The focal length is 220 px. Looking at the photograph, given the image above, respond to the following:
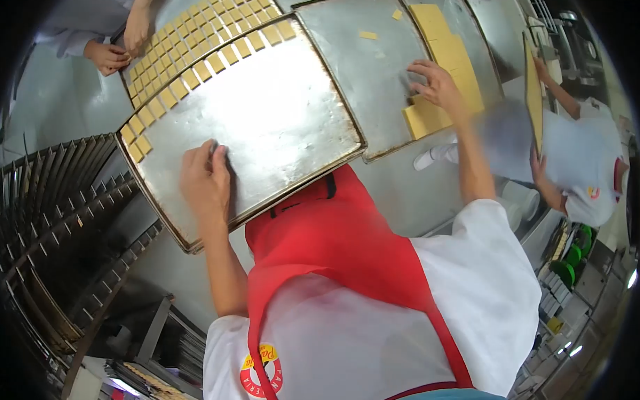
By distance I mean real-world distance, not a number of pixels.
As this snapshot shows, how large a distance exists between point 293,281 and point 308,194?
288 mm

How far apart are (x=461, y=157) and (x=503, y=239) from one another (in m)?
0.21

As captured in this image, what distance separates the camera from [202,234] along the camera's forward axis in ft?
1.08

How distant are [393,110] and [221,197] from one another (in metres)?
0.44

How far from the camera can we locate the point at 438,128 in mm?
495

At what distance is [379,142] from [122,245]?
189.3cm

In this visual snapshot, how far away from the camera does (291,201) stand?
48.6cm

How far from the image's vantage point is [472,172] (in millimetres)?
355

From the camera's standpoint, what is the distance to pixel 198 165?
0.29 m

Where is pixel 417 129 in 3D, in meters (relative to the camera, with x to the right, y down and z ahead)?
(0.252, -0.185, 0.494)

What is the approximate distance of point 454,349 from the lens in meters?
0.13

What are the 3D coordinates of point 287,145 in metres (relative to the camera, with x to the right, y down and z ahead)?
(-0.061, -0.103, 0.390)

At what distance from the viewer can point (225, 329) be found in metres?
0.26

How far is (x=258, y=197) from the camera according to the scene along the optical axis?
400 mm

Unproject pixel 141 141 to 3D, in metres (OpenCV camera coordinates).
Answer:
(-0.352, -0.120, 0.303)

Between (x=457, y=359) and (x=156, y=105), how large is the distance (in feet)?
1.87

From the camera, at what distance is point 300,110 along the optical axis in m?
0.38
